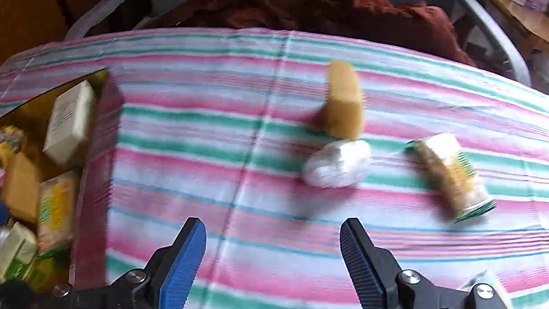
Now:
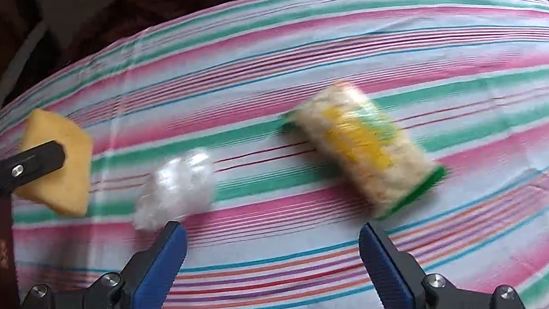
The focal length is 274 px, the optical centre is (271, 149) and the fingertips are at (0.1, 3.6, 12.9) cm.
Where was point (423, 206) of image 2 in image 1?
[478, 222]
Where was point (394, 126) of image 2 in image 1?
[474, 170]
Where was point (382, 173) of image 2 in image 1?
[466, 193]
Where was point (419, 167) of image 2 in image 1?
[484, 197]
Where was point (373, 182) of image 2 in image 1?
[460, 197]
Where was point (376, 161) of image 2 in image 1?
[464, 185]
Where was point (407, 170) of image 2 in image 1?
[477, 197]
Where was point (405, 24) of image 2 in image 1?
[484, 108]
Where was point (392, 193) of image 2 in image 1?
[469, 206]
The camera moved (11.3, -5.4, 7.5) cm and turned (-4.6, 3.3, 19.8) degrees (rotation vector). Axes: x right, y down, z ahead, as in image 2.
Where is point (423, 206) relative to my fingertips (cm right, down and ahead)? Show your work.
In image 1: (478, 222)
Lens distortion: too large to triangulate
Depth ≈ 15.6 cm
Right of the camera ≈ 9.9 cm
Down from the camera ≈ 3.7 cm
From the fingertips = (right, down, depth) − fingertips = (9.9, 3.7, 15.6) − (0.1, 3.6, 12.9) = (9.8, 0.1, 2.7) cm
Between the fingers? no
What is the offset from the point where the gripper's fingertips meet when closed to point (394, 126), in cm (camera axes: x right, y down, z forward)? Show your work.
In image 1: (474, 170)
Lens distortion: too large to triangulate
Depth ≈ 16.9 cm
Right of the camera ≈ 8.2 cm
Down from the camera ≈ -1.5 cm
From the fingertips = (right, down, depth) − fingertips = (8.2, -1.5, 16.9) − (0.1, 3.6, 12.9) = (8.1, -5.1, 4.0) cm
Between the fingers? no
